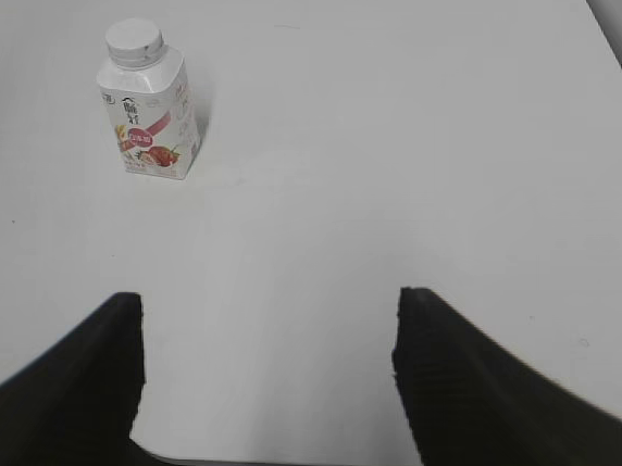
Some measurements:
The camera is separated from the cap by 14 inches.
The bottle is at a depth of 16 inches.
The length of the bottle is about 5 inches.
